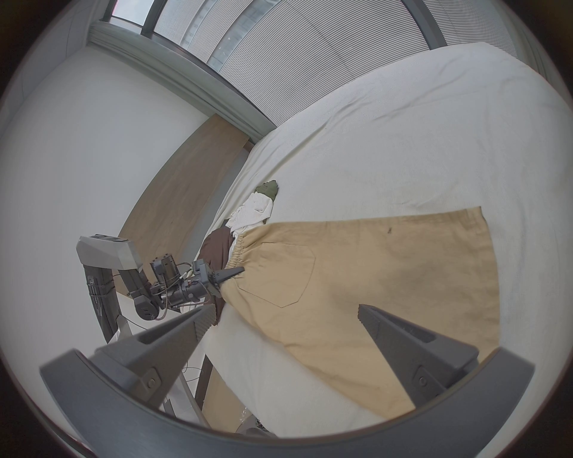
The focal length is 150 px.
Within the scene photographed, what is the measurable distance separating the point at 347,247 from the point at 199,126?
146.2 centimetres

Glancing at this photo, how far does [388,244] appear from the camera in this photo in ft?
0.652

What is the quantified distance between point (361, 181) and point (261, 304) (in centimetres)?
31.3

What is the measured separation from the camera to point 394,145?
0.266 meters

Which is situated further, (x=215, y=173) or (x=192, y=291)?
(x=215, y=173)

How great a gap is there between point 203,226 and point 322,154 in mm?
857

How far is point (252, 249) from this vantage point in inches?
14.58

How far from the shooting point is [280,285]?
11.08 inches

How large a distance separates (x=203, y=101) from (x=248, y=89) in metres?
0.390

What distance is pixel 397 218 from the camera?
204 millimetres

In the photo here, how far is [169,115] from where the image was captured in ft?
2.842

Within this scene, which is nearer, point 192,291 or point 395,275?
point 395,275

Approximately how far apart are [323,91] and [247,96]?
617 mm

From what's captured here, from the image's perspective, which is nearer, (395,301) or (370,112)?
(395,301)

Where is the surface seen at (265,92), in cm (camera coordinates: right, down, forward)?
(-16.1, -108.6, 96.9)

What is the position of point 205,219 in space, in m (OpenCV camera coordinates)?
(-0.543, -0.073, 0.965)

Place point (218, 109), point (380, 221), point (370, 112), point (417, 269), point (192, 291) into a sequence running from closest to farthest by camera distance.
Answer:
1. point (417, 269)
2. point (380, 221)
3. point (192, 291)
4. point (370, 112)
5. point (218, 109)

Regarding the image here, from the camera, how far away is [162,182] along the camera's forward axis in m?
0.800

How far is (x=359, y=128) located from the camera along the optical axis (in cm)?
37.9

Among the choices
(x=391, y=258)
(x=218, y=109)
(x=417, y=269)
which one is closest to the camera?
(x=417, y=269)

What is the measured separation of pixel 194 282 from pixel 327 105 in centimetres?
94.8

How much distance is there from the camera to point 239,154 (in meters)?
1.222

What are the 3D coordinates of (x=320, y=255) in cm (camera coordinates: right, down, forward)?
(6.0, 4.6, 26.9)
